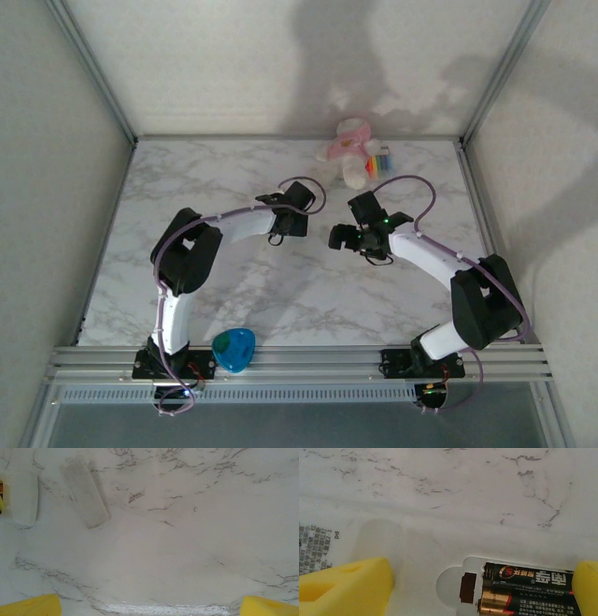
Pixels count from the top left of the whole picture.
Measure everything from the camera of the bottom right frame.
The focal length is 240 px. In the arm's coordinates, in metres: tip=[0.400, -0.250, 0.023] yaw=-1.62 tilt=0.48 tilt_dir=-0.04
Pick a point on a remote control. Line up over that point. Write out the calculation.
Remote control: pixel (419, 552)
Spot straight below the gripper: (484, 571)
Error right in the picture: about -0.027 m
Error up in the picture: about 0.006 m
Picture right, in the arm's axes = (cos(yaw), sin(yaw)) = (cos(-1.62), sin(-1.62)) = (-0.049, -0.999)
Picture up, in the arm's axes = (-sin(yaw), cos(yaw)) = (0.999, -0.049)
Move = error right * picture right + error up * picture up = -0.027 * (-0.049, -0.999) + 0.006 * (0.999, -0.049) = (0.007, 0.027) m
New position = tip + move = (0.400, -0.250) + (0.007, 0.027) = (0.407, -0.223) m
Length of the move = sqrt(0.007^2 + 0.027^2) = 0.028 m
Lined up before moving (within 0.02 m)? 0.028 >= 0.02, so no
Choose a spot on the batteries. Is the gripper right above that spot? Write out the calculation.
Batteries: pixel (532, 593)
Spot straight below the gripper: (484, 571)
Error right in the picture: about 0.018 m
Error up in the picture: about -0.008 m
Picture right, in the arm's axes = (cos(yaw), sin(yaw)) = (cos(-1.62), sin(-1.62)) = (-0.049, -0.999)
Picture up, in the arm's axes = (-sin(yaw), cos(yaw)) = (0.999, -0.049)
Move = error right * picture right + error up * picture up = 0.018 * (-0.049, -0.999) + (-0.008) * (0.999, -0.049) = (-0.009, -0.018) m
New position = tip + move = (0.400, -0.250) + (-0.009, -0.018) = (0.391, -0.268) m
Length of the move = sqrt((-0.009)^2 + (-0.018)^2) = 0.02012 m
Lined up (within 0.02 m)? 0.02012 >= 0.02, so no
